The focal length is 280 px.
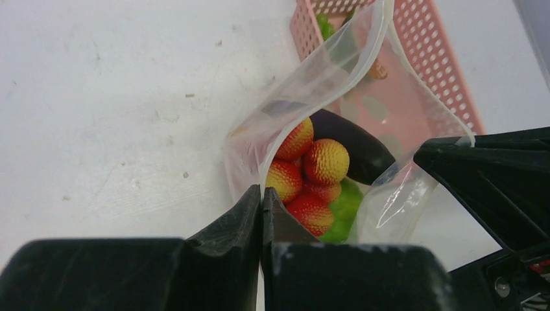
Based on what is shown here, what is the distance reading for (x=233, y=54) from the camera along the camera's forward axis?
0.412 m

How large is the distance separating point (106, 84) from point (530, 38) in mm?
813

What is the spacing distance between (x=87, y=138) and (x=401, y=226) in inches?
14.11

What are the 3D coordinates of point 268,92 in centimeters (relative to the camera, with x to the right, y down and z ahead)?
(-0.8, -9.9, 41.5)

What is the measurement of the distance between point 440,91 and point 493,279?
0.315 meters

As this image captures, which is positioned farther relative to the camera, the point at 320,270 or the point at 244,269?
the point at 244,269

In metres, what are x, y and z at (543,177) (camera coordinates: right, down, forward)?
(0.134, 0.009, 0.137)

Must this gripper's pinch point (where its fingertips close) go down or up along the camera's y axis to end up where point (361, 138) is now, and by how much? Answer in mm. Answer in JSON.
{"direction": "up", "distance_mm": 34}

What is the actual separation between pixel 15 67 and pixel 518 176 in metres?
0.497

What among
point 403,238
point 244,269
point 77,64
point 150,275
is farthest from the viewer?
point 77,64

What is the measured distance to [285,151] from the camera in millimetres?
217

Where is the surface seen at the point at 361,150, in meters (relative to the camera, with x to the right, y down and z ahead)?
(0.072, -0.007, 0.230)

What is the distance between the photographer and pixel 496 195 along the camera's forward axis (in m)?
0.159

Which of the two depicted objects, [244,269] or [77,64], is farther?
[77,64]

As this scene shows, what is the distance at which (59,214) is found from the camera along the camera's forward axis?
0.321 metres

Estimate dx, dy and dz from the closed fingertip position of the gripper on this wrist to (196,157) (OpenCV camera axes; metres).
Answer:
(-0.096, -0.020, 0.223)

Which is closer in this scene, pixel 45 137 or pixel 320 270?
pixel 320 270

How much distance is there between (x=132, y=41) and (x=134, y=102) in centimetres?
8.9

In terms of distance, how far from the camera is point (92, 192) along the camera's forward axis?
13.12 inches

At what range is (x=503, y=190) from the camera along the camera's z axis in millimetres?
155

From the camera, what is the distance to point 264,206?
0.117 meters

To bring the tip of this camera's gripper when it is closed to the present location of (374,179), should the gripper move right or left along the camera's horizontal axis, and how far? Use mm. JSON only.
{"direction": "right", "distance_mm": 86}

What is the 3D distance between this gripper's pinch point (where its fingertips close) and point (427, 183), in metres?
0.118

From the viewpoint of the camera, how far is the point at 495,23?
0.570 metres

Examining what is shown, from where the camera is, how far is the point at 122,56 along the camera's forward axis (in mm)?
372

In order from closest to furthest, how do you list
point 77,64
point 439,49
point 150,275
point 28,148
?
point 150,275, point 28,148, point 77,64, point 439,49

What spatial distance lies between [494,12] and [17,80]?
0.833 metres
